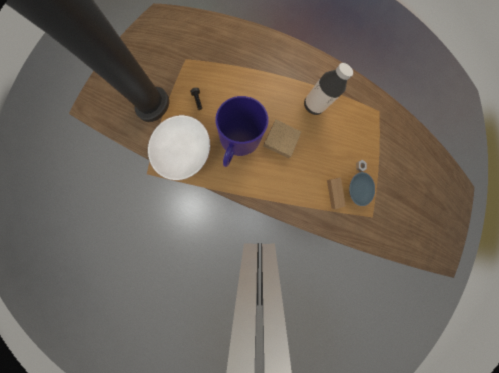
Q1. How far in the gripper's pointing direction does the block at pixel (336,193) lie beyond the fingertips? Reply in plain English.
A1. About 0.310 m.

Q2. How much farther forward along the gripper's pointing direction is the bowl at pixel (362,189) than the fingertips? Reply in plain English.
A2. Something like 0.337 m.

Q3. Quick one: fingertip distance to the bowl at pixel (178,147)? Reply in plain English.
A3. approx 0.360 m

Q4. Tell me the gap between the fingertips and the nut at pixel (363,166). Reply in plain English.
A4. The fingertips are 0.442 m from the nut at pixel (363,166).

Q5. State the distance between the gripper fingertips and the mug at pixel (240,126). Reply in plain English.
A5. About 0.354 m from the mug at pixel (240,126).

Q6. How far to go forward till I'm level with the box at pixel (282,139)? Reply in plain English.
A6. I'd say 0.322 m.

